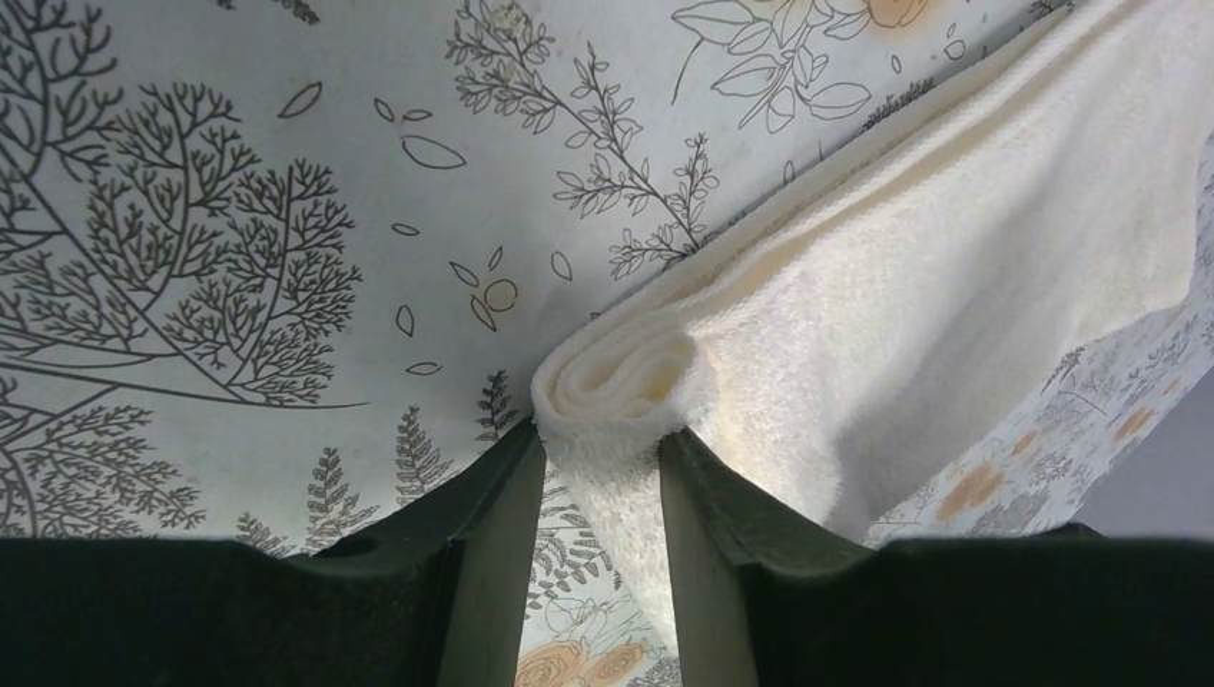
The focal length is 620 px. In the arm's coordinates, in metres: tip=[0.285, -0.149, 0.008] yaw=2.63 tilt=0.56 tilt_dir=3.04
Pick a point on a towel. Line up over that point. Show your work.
Towel: at (841, 342)
Going straight down, the gripper lands at: (599, 430)
Offset right in the image: about 0.078 m
Offset up in the image: about -0.001 m
Image right, in the arm's axes = (cos(yaw), sin(yaw)) = (cos(2.63), sin(2.63)) = (-0.872, 0.490)
Image up, in the arm's axes = (-sin(yaw), cos(yaw)) = (-0.490, -0.872)
Move = offset right * image right + offset up * image up = 0.078 * (-0.872, 0.490) + (-0.001) * (-0.490, -0.872) = (-0.068, 0.039) m
Goal = tip + move = (0.285, -0.149) + (-0.068, 0.039) = (0.217, -0.110) m
Distance to move = sqrt((-0.068)^2 + 0.039^2) = 0.078 m
Lined up to begin with (within 0.02 m)? 0.078 >= 0.02, so no
